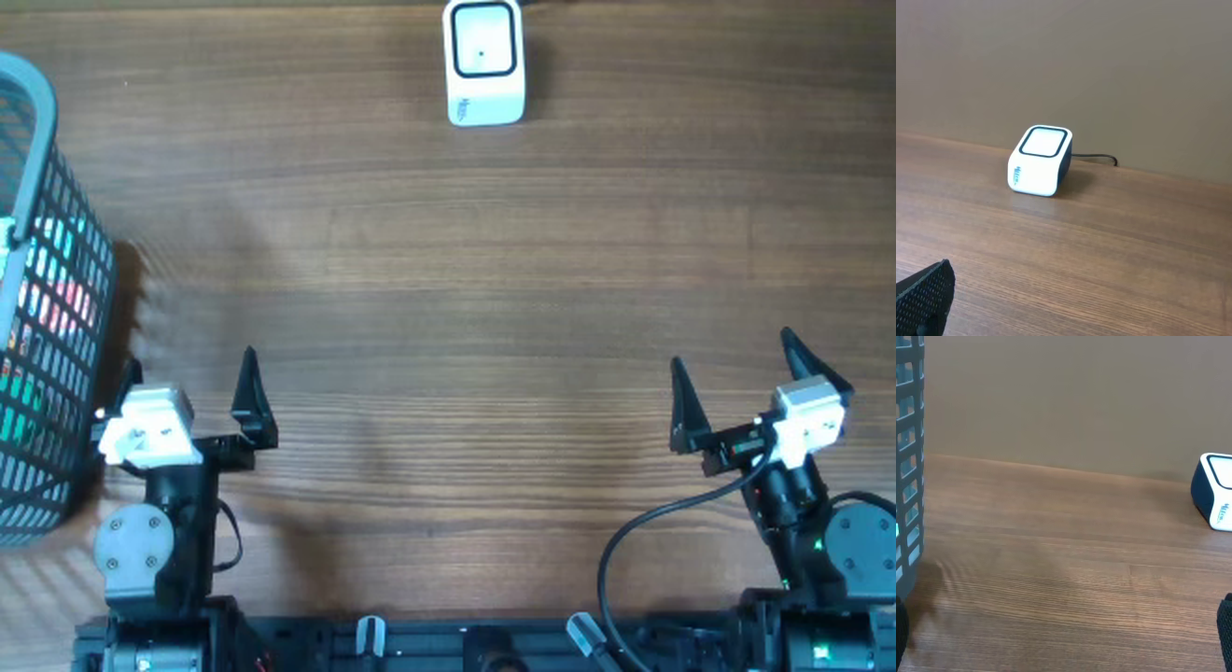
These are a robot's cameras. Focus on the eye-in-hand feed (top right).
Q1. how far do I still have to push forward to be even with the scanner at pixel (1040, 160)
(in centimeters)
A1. 38.7 cm.

